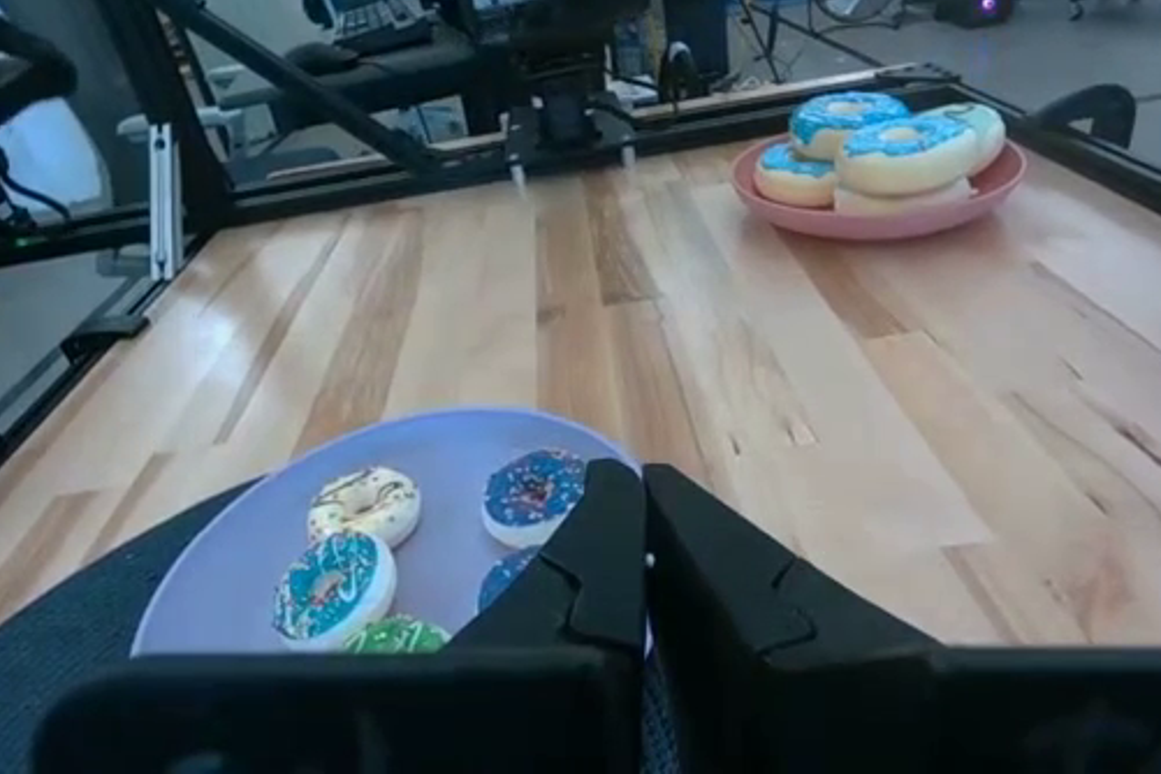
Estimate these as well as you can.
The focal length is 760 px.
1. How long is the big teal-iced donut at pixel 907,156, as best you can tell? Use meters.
0.083 m or so.
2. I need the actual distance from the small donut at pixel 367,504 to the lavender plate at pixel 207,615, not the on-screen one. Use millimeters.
I'd say 71 mm.
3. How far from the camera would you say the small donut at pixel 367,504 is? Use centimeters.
I'd say 31.5 cm.
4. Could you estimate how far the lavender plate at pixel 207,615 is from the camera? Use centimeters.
28.2 cm from the camera.
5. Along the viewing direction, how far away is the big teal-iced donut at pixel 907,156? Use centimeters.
Roughly 44.8 cm from the viewpoint.
